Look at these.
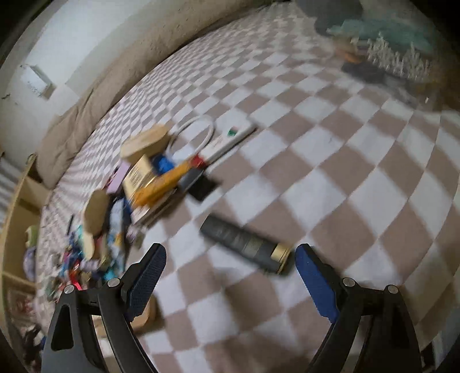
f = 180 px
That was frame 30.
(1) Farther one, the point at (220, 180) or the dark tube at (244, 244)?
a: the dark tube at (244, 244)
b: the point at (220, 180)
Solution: b: the point at (220, 180)
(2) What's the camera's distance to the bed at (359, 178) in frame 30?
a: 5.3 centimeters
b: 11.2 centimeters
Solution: b: 11.2 centimeters
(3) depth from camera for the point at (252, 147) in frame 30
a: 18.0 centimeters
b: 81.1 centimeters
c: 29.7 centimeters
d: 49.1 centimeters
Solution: a: 18.0 centimeters
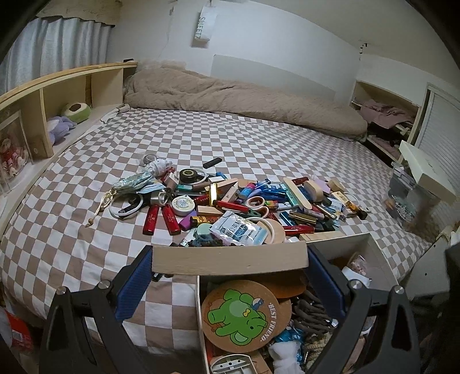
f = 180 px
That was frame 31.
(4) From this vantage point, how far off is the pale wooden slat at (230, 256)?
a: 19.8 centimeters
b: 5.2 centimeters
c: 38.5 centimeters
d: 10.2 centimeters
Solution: d: 10.2 centimeters
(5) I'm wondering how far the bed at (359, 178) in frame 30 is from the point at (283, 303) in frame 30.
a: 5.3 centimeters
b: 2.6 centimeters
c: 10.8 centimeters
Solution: c: 10.8 centimeters
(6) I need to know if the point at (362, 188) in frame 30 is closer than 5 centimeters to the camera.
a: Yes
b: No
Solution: b: No
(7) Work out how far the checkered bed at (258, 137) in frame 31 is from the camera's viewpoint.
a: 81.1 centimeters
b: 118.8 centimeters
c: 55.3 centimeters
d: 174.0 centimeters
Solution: a: 81.1 centimeters
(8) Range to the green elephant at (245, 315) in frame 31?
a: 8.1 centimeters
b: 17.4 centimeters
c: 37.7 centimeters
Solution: b: 17.4 centimeters
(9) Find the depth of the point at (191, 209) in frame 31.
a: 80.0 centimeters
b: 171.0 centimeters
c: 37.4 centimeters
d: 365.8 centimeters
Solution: c: 37.4 centimeters
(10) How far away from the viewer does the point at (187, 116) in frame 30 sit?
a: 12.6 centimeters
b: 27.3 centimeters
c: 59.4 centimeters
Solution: b: 27.3 centimeters
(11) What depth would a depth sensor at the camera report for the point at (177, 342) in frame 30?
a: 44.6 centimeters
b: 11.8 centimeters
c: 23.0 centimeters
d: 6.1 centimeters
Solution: b: 11.8 centimeters
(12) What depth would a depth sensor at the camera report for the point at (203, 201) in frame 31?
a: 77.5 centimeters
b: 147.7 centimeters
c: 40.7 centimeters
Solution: c: 40.7 centimeters
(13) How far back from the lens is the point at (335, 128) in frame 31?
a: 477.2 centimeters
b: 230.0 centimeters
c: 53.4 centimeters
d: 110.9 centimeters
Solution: d: 110.9 centimeters
